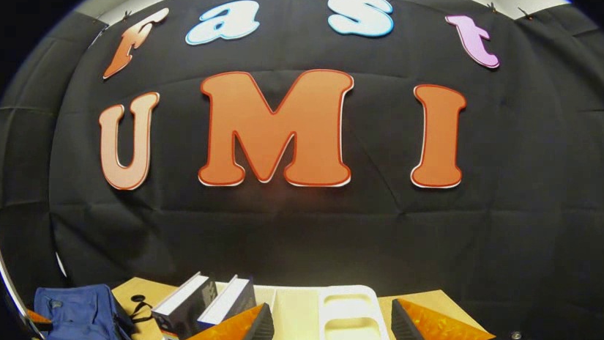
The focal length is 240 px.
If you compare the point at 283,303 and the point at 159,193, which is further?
the point at 159,193

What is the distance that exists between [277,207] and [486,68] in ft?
2.536

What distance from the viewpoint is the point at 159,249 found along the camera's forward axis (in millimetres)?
572

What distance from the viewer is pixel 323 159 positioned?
500 millimetres

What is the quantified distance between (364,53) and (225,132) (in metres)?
0.395

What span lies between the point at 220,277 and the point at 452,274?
2.204 feet

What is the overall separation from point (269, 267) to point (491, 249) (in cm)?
66.3

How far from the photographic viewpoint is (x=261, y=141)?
1.659ft

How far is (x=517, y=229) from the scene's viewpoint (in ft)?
1.574

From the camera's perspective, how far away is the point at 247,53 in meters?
0.512

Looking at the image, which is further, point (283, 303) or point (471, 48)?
point (471, 48)

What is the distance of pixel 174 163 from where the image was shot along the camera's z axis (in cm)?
53.0

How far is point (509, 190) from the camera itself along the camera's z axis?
1.583ft

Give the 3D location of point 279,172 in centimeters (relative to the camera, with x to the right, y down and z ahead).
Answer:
(-5.0, 0.6, 51.1)

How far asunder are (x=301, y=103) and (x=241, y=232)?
1.200ft

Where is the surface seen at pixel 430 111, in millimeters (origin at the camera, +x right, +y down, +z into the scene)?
(305, -172, 489)

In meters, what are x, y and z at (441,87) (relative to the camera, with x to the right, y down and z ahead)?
(0.344, -0.255, 0.487)

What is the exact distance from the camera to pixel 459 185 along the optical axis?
1.620 feet

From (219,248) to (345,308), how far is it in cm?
36.9

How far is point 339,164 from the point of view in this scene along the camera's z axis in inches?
19.70

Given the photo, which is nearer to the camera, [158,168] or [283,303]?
[283,303]
